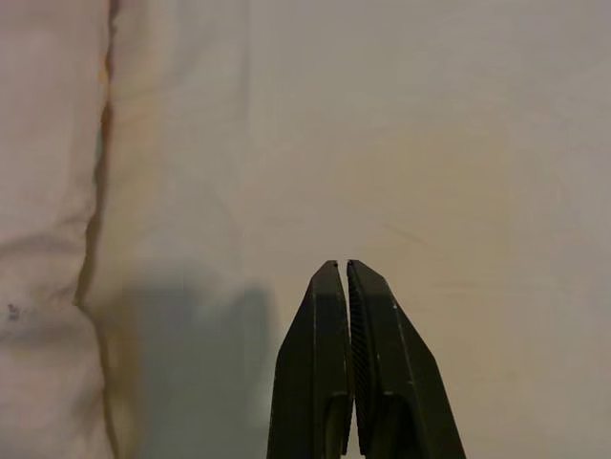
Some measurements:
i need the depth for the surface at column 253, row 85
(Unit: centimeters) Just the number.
23.3
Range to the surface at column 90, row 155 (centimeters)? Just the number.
18.7
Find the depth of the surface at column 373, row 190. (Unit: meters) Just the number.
0.207
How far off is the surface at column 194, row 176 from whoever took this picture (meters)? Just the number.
0.207
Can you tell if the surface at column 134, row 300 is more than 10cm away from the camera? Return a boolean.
True
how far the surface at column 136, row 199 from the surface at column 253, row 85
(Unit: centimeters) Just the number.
9.6
